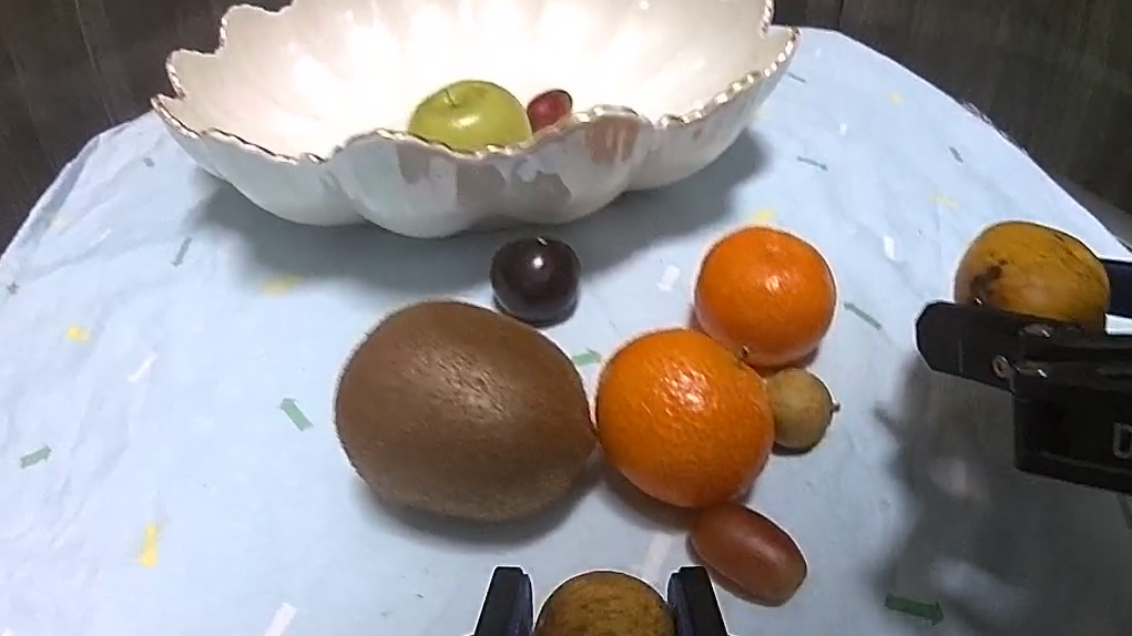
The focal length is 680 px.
Input: which way does the kiwi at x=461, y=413 need to move to get to the pale blue cloth at x=141, y=553? left or right?
Output: Left.
Input: Does the kiwi need to move down or up in the image so that it reaches the pale blue cloth at x=141, y=553?
Output: Down.
Input: Fingers open to 0.1 m. Is the kiwi too wide for them?
Output: No.
